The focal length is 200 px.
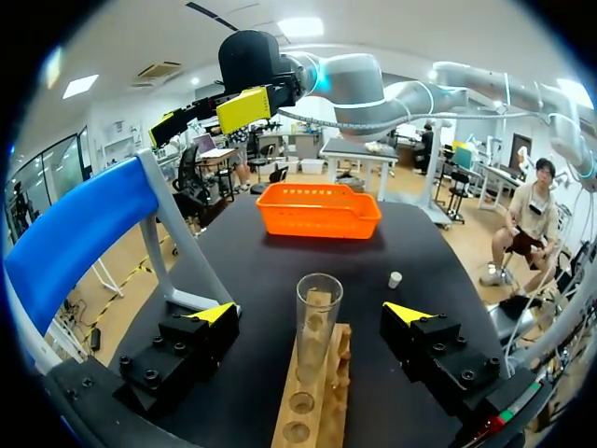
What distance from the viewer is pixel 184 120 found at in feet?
0.511

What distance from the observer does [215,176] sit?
8.370 ft

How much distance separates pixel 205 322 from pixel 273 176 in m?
1.766

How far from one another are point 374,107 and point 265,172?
355.1 centimetres

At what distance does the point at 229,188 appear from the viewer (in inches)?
102.42

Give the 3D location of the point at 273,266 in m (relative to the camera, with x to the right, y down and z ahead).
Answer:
(-0.070, 0.068, 0.398)

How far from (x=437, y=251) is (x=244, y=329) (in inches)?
18.58

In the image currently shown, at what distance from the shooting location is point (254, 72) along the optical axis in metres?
0.161

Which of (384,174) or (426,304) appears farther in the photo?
(384,174)

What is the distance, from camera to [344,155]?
1599mm

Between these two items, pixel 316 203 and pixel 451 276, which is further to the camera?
pixel 316 203

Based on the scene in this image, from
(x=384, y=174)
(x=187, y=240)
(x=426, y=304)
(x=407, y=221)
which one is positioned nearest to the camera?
(x=187, y=240)

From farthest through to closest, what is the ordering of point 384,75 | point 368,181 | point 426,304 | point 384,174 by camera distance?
point 384,75
point 368,181
point 384,174
point 426,304

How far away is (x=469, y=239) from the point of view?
1789 mm

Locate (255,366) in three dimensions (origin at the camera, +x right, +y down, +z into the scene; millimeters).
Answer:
(-73, 184, 221)

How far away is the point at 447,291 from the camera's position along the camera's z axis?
31.9 centimetres

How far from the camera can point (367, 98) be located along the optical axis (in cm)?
26.8

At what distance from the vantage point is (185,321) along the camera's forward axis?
0.066 meters

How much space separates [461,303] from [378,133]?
367 mm

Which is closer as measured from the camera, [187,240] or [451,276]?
[187,240]

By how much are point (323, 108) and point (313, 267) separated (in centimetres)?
487.8

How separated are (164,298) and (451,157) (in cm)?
417.9

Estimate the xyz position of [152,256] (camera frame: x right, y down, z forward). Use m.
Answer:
(-0.242, 0.036, 0.237)
